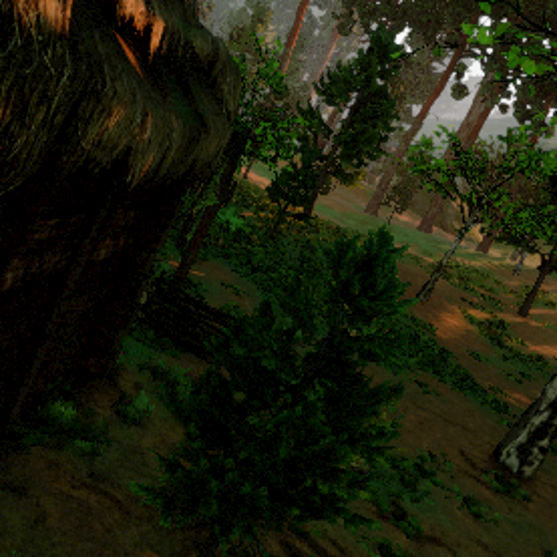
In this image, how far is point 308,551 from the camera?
7872mm

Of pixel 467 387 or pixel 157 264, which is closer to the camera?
pixel 157 264

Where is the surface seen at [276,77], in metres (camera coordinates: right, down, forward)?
(-0.10, -5.29, 16.62)

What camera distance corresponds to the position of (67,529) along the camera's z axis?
591 cm

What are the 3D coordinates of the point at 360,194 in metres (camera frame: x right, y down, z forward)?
(6.76, -7.30, 55.01)

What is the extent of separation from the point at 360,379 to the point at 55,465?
3.60 metres

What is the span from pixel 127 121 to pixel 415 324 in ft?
64.0

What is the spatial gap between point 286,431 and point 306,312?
0.84 meters

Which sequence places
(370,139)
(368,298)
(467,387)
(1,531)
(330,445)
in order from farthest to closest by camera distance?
(370,139) > (467,387) > (1,531) > (368,298) > (330,445)

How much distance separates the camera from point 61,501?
244 inches

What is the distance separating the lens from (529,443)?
42.2 ft

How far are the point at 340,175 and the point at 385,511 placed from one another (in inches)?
827

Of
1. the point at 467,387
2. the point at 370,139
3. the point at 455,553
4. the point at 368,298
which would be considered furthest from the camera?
the point at 370,139

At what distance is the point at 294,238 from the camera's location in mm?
24910

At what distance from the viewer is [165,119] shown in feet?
15.4

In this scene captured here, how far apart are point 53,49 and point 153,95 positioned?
5.80 feet

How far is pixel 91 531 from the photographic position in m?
6.04

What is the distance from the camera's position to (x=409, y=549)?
914cm

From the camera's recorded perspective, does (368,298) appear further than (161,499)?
Yes

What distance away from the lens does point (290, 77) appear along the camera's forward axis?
68781 mm

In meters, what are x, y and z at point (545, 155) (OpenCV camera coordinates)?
(8.48, -4.00, 21.32)

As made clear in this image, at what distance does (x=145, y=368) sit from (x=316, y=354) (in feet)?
19.5

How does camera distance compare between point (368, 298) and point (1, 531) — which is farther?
point (1, 531)
